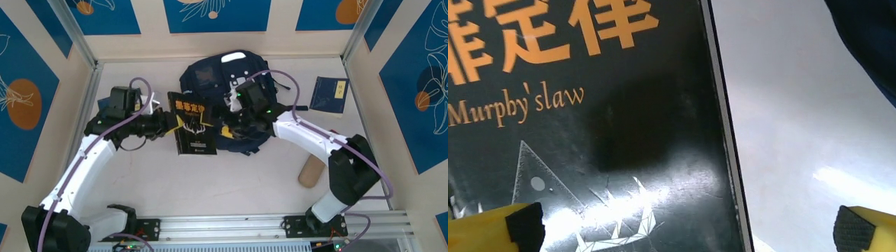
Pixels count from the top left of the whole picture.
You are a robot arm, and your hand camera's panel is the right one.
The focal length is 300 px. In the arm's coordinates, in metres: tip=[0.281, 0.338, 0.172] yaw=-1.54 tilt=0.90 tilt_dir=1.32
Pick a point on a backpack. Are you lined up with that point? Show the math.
Backpack: pixel (884, 20)
Going straight down, the gripper lands at: (715, 206)
Gap right in the picture ≈ 0.003 m
Gap up in the picture ≈ 0.065 m
Picture right, in the arm's axes = (cos(yaw), sin(yaw)) = (cos(-1.54), sin(-1.54)) = (0.031, -1.000)
Picture up, in the arm's axes = (-sin(yaw), cos(yaw)) = (1.000, 0.031)
Move = gap right × picture right + gap up × picture up = 0.003 × (0.031, -1.000) + 0.065 × (1.000, 0.031) = (0.065, -0.001) m
New position = tip + move = (0.281, 0.338) + (0.065, -0.001) = (0.346, 0.337) m
Length of the move = √(0.065² + (-0.001)²) = 0.065 m
Lined up (within 0.02 m)? 0.065 ≥ 0.02, so no
